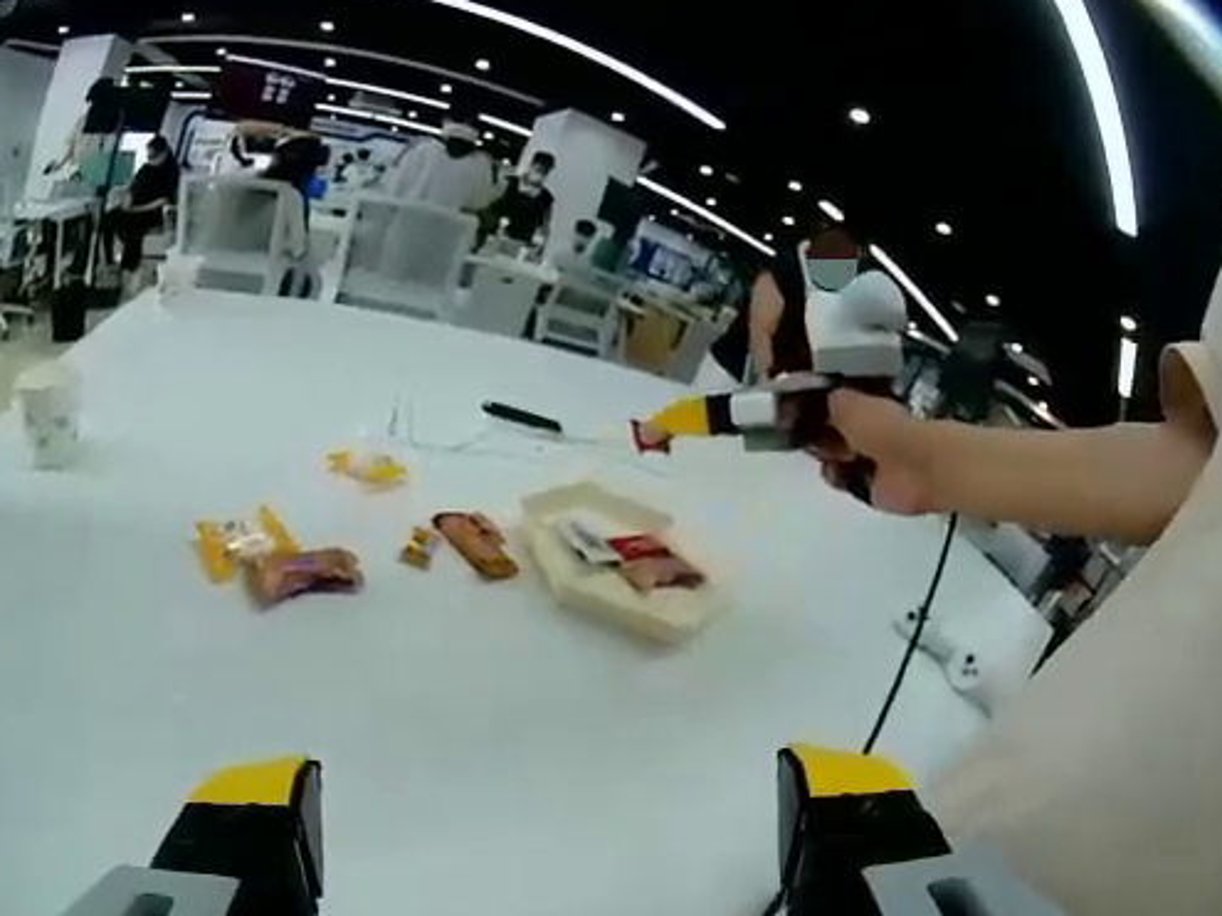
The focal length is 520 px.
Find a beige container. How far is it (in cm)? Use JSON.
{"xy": [667, 613], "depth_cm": 45.5}
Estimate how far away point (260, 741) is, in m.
0.240
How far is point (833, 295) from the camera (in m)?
0.299
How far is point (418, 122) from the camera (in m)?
4.783
